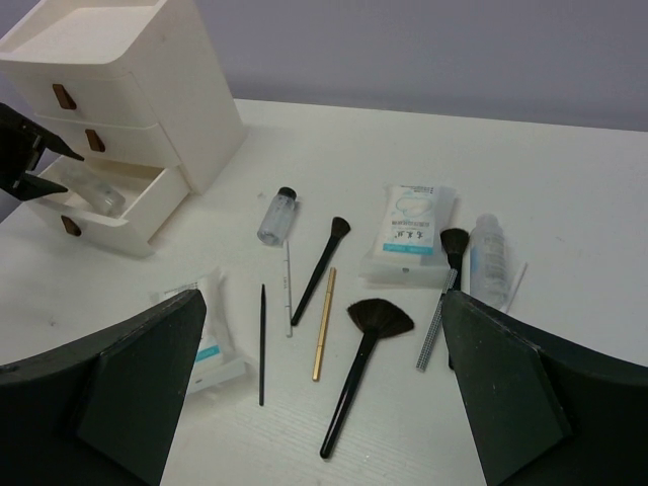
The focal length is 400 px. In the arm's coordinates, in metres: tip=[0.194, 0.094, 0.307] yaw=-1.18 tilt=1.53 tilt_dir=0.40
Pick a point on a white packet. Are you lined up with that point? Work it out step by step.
White packet: at (406, 257)
Going straight down, the gripper lands at: (378, 457)
Gap right in the picture ≈ 0.054 m
Gap up in the picture ≈ 0.216 m
Picture right, in the arm's axes = (cos(yaw), sin(yaw)) = (cos(-1.18), sin(-1.18)) = (0.381, -0.925)
Picture up, in the arm's axes = (-sin(yaw), cos(yaw)) = (0.925, 0.381)
Move = gap right * picture right + gap up * picture up = 0.054 * (0.381, -0.925) + 0.216 * (0.925, 0.381) = (0.220, 0.032) m
New position = tip + move = (0.194, 0.094) + (0.220, 0.032) = (0.414, 0.126) m
Length of the move = sqrt(0.220^2 + 0.032^2) = 0.222 m
Lined up (within 0.02 m)? 0.222 >= 0.02, so no
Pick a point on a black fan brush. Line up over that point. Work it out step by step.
Black fan brush: at (377, 318)
Going straight down, the gripper lands at: (378, 457)
Gap right in the picture ≈ 0.011 m
Gap up in the picture ≈ 0.147 m
Picture right, in the arm's axes = (cos(yaw), sin(yaw)) = (cos(-1.18), sin(-1.18)) = (0.381, -0.925)
Picture up, in the arm's axes = (-sin(yaw), cos(yaw)) = (0.925, 0.381)
Move = gap right * picture right + gap up * picture up = 0.011 * (0.381, -0.925) + 0.147 * (0.925, 0.381) = (0.140, 0.046) m
New position = tip + move = (0.194, 0.094) + (0.140, 0.046) = (0.334, 0.140) m
Length of the move = sqrt(0.140^2 + 0.046^2) = 0.147 m
Already lined up (within 0.02 m)? 0.147 >= 0.02, so no
